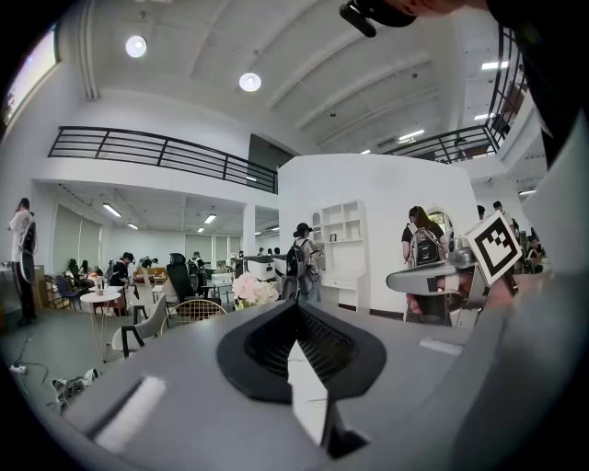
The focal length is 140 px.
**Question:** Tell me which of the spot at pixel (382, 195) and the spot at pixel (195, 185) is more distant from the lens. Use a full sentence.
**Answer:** Between the spot at pixel (382, 195) and the spot at pixel (195, 185), the object deeper in the scene is the spot at pixel (195, 185).

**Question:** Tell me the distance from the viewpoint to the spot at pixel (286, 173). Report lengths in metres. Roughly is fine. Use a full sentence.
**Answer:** The camera sees the spot at pixel (286, 173) at a depth of 3.9 metres.

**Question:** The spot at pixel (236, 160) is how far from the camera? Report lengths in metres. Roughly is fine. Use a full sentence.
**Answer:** The distance between the camera and the spot at pixel (236, 160) comes out to 3.5 metres.

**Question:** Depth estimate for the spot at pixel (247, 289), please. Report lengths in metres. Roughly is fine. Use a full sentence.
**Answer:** The picture puts the spot at pixel (247, 289) at a depth of 0.4 metres.

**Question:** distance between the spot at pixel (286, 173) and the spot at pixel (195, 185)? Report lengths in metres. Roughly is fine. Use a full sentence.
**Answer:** Going straight from the spot at pixel (286, 173) to the spot at pixel (195, 185) covers 2.5 metres.

